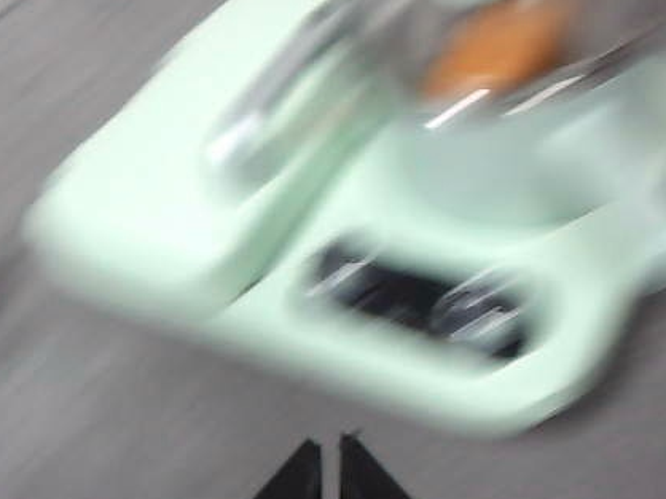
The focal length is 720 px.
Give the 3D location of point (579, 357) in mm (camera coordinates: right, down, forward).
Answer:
(112, 49, 326)

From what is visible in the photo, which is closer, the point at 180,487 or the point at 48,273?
the point at 180,487

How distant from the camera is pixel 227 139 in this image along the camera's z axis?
0.396 meters

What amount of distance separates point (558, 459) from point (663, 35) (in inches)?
8.03

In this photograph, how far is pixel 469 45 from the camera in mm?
357

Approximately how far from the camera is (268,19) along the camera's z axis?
52.0 cm

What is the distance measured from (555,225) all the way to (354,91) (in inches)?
5.96

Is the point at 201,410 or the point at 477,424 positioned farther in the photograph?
the point at 201,410

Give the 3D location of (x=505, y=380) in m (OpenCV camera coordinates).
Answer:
(0.079, 0.060, 0.328)

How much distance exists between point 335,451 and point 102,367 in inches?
7.08

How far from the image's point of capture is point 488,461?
36.1cm

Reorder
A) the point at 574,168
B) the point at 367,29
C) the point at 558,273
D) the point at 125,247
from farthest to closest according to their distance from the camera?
1. the point at 125,247
2. the point at 367,29
3. the point at 558,273
4. the point at 574,168

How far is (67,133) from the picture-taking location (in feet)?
2.201

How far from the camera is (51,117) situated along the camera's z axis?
69.8 centimetres

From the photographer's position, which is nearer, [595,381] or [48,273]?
[595,381]

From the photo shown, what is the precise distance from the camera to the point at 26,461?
0.440 metres

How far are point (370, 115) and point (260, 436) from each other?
8.19 inches

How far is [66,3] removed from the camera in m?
0.848

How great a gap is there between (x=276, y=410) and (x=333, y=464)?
0.052 meters

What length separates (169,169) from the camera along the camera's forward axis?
1.457ft

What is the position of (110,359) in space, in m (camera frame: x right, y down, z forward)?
(-0.149, 0.074, 0.477)

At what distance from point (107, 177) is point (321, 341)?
0.607ft

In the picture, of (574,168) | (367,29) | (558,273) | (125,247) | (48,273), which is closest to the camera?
(574,168)
